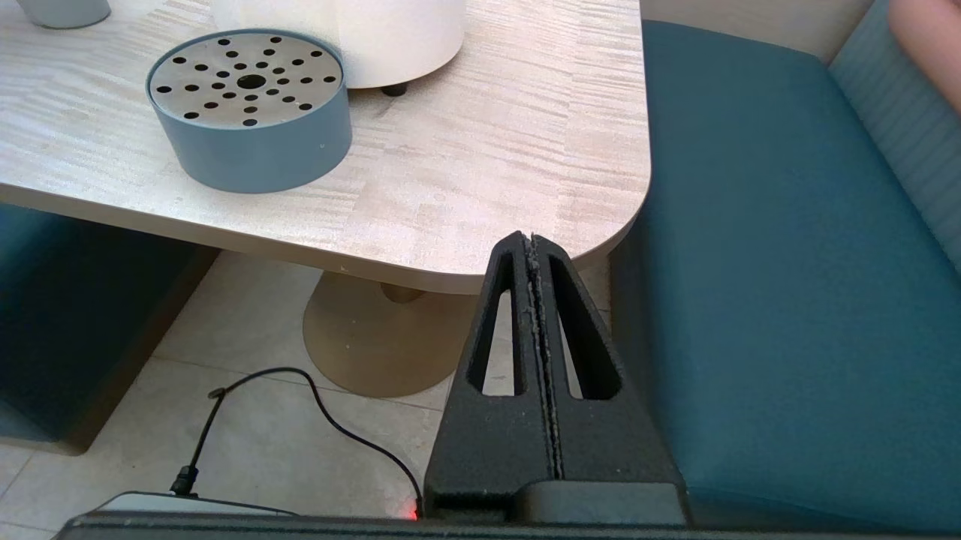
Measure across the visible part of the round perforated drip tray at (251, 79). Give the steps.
Physical span ~ 11.7 cm
Edges: (149, 88), (342, 72)
Span in the image = sqrt((342 - 149)**2 + (88 - 72)**2) = 194 px
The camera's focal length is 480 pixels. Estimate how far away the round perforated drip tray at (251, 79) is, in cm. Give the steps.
Depth = focal length * physical span / span in the image = 480 * 11.7 / 194 = 28.9 cm
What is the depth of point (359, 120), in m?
0.37
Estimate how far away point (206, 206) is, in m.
0.30
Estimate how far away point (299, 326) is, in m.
1.04
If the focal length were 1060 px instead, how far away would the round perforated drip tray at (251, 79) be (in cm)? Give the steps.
Depth = focal length * physical span / span in the image = 1060 * 11.7 / 194 = 63.9 cm
